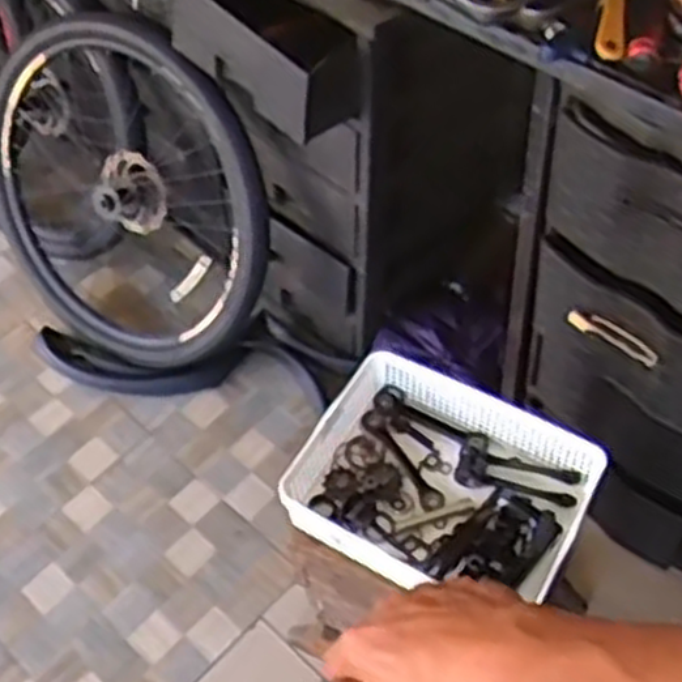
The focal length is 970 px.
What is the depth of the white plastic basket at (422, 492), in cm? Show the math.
Opposite edges: (313, 429), (573, 547)
Physical size ~ 35.3 cm
Apparent size = sqrt((573 - 313)**2 + (547 - 429)**2) = 286 px
Depth = focal length * physical size / apparent size = 970 * 35.3 / 286 = 119.7 cm
